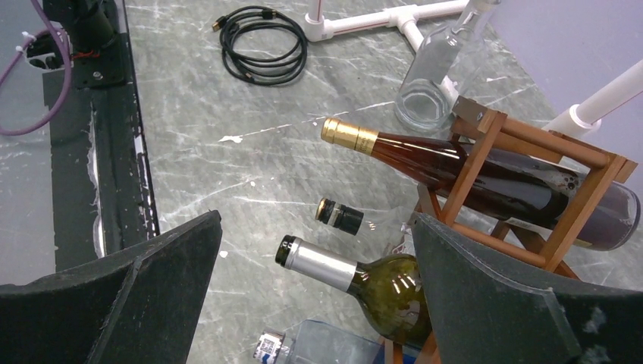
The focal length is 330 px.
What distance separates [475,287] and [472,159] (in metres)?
0.233

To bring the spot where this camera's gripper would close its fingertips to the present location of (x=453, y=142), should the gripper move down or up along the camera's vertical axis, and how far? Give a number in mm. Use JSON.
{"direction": "up", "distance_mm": 60}

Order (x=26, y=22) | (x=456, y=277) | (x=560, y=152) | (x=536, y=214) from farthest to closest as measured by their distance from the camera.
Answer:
(x=26, y=22) → (x=536, y=214) → (x=560, y=152) → (x=456, y=277)

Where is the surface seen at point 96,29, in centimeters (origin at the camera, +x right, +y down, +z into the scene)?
(-35.6, -23.2, 50.3)

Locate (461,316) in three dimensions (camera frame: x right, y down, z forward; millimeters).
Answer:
(38, 39, 93)

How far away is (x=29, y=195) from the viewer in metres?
0.430

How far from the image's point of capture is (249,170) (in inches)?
19.16

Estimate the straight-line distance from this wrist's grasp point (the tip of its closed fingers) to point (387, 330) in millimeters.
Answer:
169

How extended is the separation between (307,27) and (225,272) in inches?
17.06

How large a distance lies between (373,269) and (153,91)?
1.501 ft

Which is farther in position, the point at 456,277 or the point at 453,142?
the point at 453,142

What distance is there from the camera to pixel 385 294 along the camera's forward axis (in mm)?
271

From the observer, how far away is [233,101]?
53.6 centimetres

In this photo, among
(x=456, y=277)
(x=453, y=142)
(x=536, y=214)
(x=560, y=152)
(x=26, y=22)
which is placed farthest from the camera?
(x=26, y=22)

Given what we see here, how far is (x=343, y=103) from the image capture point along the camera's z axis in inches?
22.08

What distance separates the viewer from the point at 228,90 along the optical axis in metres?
0.544

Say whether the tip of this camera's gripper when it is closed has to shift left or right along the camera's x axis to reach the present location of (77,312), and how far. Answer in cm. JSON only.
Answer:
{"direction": "left", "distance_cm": 4.5}

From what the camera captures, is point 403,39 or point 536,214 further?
point 403,39

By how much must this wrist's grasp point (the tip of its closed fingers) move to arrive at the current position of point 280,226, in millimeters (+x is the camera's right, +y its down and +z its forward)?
(-59, 45, 307)

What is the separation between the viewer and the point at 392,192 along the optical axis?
0.499 metres

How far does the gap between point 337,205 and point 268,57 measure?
0.340 metres

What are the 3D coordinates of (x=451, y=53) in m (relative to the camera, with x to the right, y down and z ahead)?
(0.170, -0.174, 0.448)

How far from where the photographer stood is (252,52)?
0.585 metres

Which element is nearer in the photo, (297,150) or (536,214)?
(536,214)

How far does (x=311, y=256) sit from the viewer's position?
0.280 meters

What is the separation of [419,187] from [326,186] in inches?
5.76
